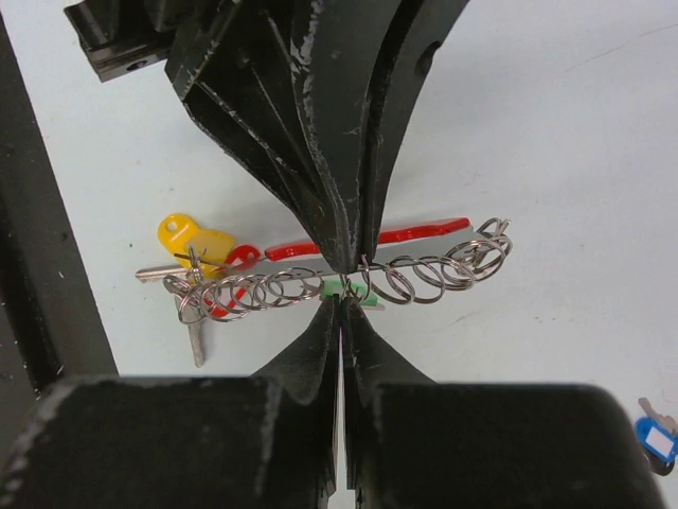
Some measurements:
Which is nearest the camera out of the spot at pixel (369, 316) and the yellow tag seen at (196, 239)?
yellow tag seen at (196, 239)

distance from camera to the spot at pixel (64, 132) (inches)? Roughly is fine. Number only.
9

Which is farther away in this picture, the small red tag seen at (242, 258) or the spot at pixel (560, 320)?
spot at pixel (560, 320)

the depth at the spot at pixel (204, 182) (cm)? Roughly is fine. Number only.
25

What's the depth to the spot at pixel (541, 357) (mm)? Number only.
321

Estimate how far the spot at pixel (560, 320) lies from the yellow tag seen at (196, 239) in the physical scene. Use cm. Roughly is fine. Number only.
28

